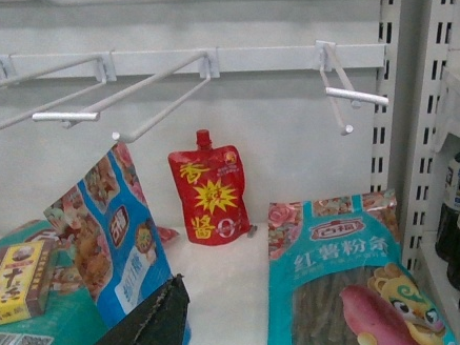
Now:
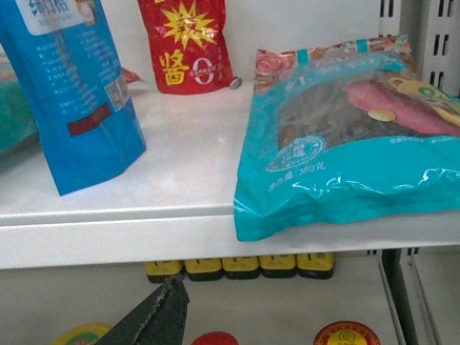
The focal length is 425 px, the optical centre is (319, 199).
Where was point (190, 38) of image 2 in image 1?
[216, 205]
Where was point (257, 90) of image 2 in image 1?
[271, 253]
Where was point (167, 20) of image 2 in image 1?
[198, 194]
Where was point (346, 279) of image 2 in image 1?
out of view
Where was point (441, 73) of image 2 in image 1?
[423, 212]
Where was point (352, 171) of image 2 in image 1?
out of view
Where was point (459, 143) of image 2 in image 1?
out of view
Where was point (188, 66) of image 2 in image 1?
[214, 226]
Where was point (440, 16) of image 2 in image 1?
[421, 172]
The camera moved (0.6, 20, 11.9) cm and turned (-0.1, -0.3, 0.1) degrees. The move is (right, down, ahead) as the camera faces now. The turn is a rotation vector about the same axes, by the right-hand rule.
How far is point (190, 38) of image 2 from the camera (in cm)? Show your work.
Same point in image 1: (216, 205)
Lens distortion: small
Without the rotation = (216, 205) rotated by (0.1, 0.3, -0.1) degrees = (218, 204)
Shift in y = 204 - 38 = 166 px
Pixels from centre = 204 - 199 = 5 px
Depth = (focal length * move down - pixels from centre * move ahead) / shift = (425 * 20 - 5 * 11.9) / 166 = (8500 - 59.5) / 166 = 8440.5 / 166 = 50.8 cm
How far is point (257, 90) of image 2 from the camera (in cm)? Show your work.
Same point in image 1: (271, 253)
Lens distortion: small
Without the rotation = (271, 253) rotated by (0.1, 0.3, -0.1) degrees = (273, 252)
Shift in y = 252 - 90 = 162 px
Pixels from centre = 252 - 199 = 53 px
Depth = (focal length * move down - pixels from centre * move ahead) / shift = (425 * 20 - 53 * 11.9) / 162 = (8500 - 630.7) / 162 = 7869.3 / 162 = 48.6 cm
